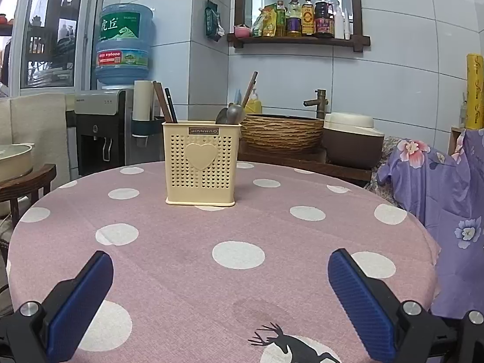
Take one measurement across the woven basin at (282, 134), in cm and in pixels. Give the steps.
Actual size ≈ 14.2 cm
Edges: (280, 152), (283, 115)
Size in the image = √((283 - 280)² + (152 - 115)²) = 37 px
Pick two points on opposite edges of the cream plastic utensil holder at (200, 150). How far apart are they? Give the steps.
Actual size ≈ 13.1 cm
Edges: (165, 162), (236, 164)
Size in the image = √((236 - 165)² + (164 - 162)²) = 71 px
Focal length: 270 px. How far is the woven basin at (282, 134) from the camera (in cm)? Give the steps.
Distance from the camera = focal length · actual size / size in the image = 270 · 14.2 / 37 = 103.6 cm
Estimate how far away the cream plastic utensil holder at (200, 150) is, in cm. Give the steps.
Distance from the camera = focal length · actual size / size in the image = 270 · 13.1 / 71 = 49.8 cm
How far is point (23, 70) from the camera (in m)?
0.888
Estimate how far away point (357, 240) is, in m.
0.377
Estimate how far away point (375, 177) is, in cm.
83.5
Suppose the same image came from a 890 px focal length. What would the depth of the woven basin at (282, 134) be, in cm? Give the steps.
Distance from the camera = focal length · actual size / size in the image = 890 · 14.2 / 37 = 341.6 cm
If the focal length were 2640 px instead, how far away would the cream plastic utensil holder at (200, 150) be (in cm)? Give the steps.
Distance from the camera = focal length · actual size / size in the image = 2640 · 13.1 / 71 = 487.1 cm
